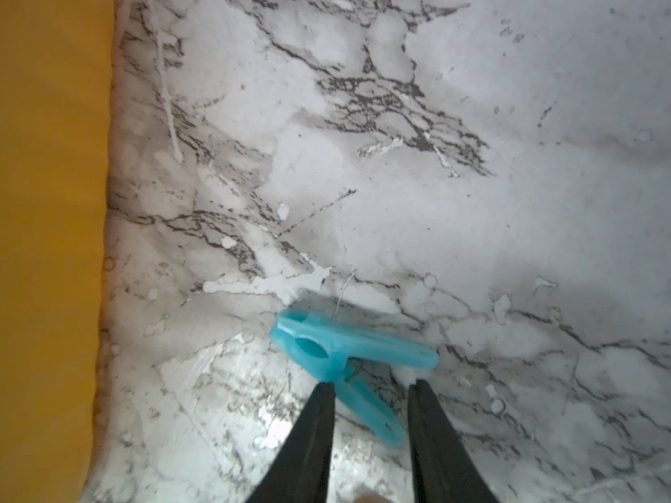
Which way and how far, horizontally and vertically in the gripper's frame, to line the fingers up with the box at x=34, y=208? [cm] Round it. The alignment correction needed for the box at x=34, y=208 in the gripper's own frame is 9cm to the left and 6cm up.
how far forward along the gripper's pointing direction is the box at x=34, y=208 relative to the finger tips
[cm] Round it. In the gripper's forward direction, the gap from the tips to the box at x=34, y=208 measures 1cm.
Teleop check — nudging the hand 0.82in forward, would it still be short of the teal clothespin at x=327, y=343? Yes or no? No.
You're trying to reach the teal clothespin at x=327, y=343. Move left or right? With the gripper as reference, the teal clothespin at x=327, y=343 sits to the left.
